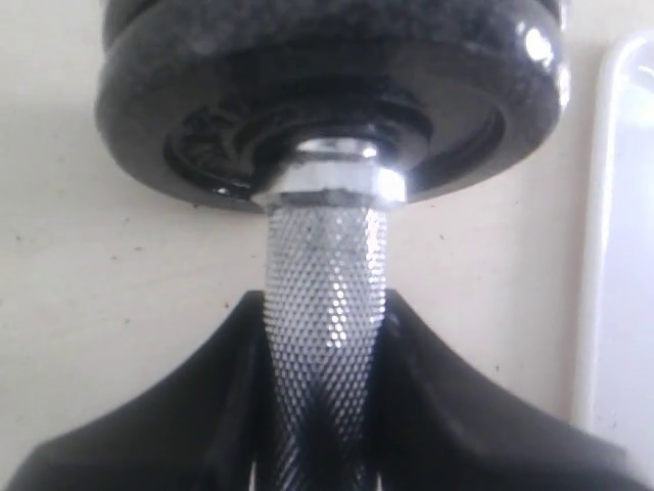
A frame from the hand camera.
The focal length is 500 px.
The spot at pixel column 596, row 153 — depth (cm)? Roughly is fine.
22 centimeters
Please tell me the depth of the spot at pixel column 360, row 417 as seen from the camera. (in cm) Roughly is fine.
9 centimeters
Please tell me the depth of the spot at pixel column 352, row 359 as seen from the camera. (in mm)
93 millimeters
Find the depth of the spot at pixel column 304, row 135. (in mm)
89 millimeters
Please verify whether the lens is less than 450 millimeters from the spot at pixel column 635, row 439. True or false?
true
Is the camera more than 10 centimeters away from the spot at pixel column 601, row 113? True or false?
true
